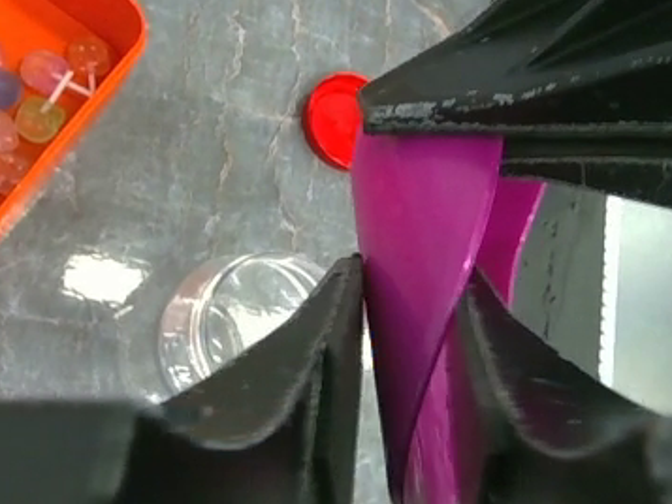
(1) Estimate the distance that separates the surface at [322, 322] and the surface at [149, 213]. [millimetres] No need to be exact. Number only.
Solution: 320
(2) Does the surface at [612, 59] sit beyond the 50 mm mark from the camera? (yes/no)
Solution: Yes
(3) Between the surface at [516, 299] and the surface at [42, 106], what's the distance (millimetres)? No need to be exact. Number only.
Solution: 321
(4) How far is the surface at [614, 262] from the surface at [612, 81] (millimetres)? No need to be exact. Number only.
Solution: 480
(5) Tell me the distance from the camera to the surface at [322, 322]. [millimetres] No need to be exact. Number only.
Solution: 107
